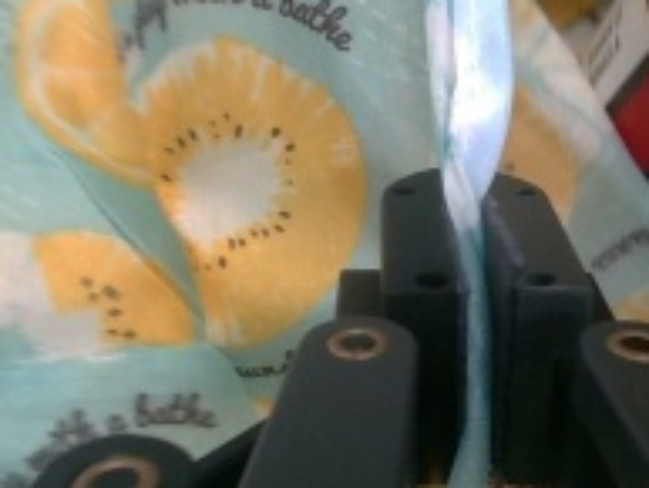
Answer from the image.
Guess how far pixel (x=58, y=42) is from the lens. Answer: 145 mm
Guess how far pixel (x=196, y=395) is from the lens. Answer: 121 mm
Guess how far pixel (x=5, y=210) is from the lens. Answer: 136 mm
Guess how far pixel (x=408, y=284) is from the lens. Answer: 83 mm
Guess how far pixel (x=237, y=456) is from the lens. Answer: 70 mm
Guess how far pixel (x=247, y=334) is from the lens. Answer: 127 mm
